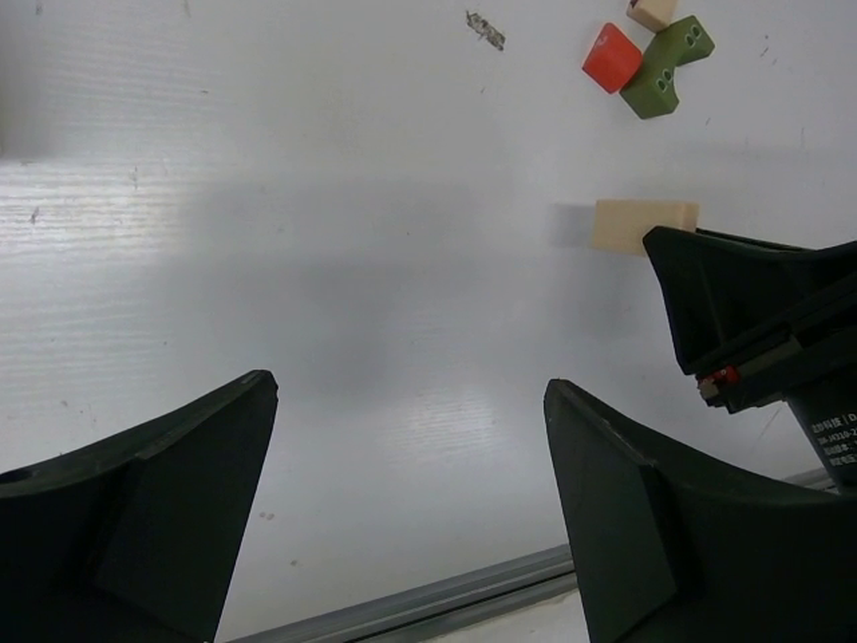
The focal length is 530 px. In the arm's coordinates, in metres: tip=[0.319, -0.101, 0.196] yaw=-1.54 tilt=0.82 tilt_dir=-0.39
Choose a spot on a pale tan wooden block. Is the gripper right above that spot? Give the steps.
Pale tan wooden block: pixel (623, 221)
Spot straight below the gripper: (296, 311)
Gap right in the picture ≈ 0.168 m
Gap up in the picture ≈ 0.054 m
Picture right, in the arm's axes = (cos(yaw), sin(yaw)) = (cos(-1.54), sin(-1.54)) = (0.031, -1.000)
Picture up, in the arm's axes = (-sin(yaw), cos(yaw)) = (1.000, 0.031)
Move = gap right × picture right + gap up × picture up = 0.168 × (0.031, -1.000) + 0.054 × (1.000, 0.031) = (0.059, -0.166) m
New position = tip + move = (0.319, -0.101) + (0.059, -0.166) = (0.378, -0.267) m
Length of the move = √(0.059² + (-0.166)²) = 0.176 m
Lined up (within 0.02 m)? 0.176 ≥ 0.02, so no
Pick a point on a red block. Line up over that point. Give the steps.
Red block: pixel (613, 59)
Spot straight below the gripper: (296, 311)
Gap right in the picture ≈ 0.213 m
Gap up in the picture ≈ 0.166 m
Picture right, in the arm's axes = (cos(yaw), sin(yaw)) = (cos(-1.54), sin(-1.54)) = (0.031, -1.000)
Picture up, in the arm's axes = (-sin(yaw), cos(yaw)) = (1.000, 0.031)
Move = gap right × picture right + gap up × picture up = 0.213 × (0.031, -1.000) + 0.166 × (1.000, 0.031) = (0.173, -0.208) m
New position = tip + move = (0.319, -0.101) + (0.173, -0.208) = (0.492, -0.309) m
Length of the move = √(0.173² + (-0.208)²) = 0.271 m
Lined up before the move (within 0.02 m)? 0.271 ≥ 0.02, so no
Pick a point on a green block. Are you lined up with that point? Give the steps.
Green block: pixel (683, 43)
Spot straight below the gripper: (296, 311)
Gap right in the picture ≈ 0.260 m
Gap up in the picture ≈ 0.178 m
Picture right, in the arm's axes = (cos(yaw), sin(yaw)) = (cos(-1.54), sin(-1.54)) = (0.031, -1.000)
Picture up, in the arm's axes = (-sin(yaw), cos(yaw)) = (1.000, 0.031)
Move = gap right × picture right + gap up × picture up = 0.260 × (0.031, -1.000) + 0.178 × (1.000, 0.031) = (0.186, -0.254) m
New position = tip + move = (0.319, -0.101) + (0.186, -0.254) = (0.505, -0.355) m
Length of the move = √(0.186² + (-0.254)²) = 0.315 m
Lined up (within 0.02 m)? 0.315 ≥ 0.02, so no
